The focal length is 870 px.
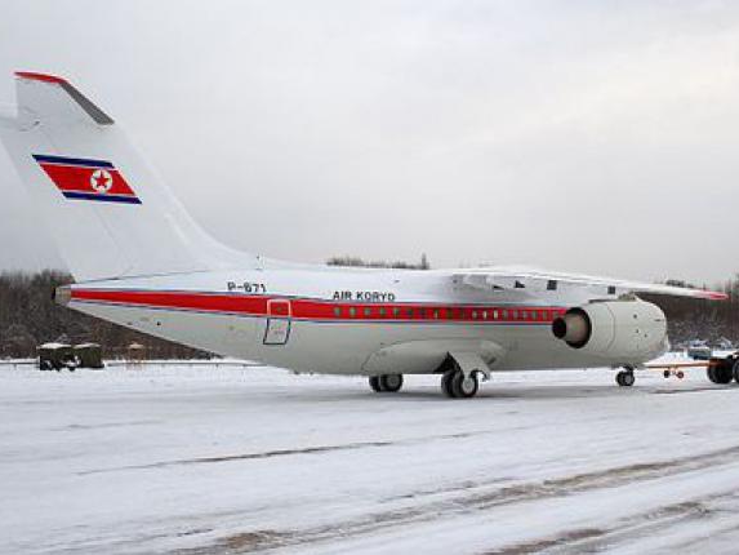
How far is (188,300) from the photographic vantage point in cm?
1718

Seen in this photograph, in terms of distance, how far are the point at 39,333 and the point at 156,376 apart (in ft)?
173

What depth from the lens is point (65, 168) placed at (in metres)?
16.2

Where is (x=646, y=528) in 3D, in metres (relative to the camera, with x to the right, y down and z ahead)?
(2.18, 1.97, 6.86)

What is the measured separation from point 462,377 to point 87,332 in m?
62.4

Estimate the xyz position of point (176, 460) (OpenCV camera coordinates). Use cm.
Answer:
(-225, 212, 1006)

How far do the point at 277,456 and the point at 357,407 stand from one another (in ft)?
23.4

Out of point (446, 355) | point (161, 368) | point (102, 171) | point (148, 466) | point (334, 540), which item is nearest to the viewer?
point (334, 540)

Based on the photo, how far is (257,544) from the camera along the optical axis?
6.21m

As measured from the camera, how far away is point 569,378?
30.8m

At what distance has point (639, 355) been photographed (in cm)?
2286

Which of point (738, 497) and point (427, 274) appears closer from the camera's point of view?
point (738, 497)

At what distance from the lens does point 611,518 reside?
23.7 feet

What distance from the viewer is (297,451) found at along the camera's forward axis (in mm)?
10976

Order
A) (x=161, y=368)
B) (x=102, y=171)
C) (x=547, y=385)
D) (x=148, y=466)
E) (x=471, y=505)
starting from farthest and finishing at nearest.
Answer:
(x=161, y=368), (x=547, y=385), (x=102, y=171), (x=148, y=466), (x=471, y=505)

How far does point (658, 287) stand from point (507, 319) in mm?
3789

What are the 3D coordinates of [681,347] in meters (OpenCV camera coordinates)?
(28.00, 6.31, 78.45)

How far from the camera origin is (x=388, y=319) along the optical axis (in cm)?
2026

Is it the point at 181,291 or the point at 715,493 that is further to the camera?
the point at 181,291

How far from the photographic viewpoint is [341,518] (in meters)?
7.10

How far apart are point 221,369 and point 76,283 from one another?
20.3m

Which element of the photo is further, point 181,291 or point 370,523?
point 181,291

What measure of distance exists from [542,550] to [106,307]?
483 inches
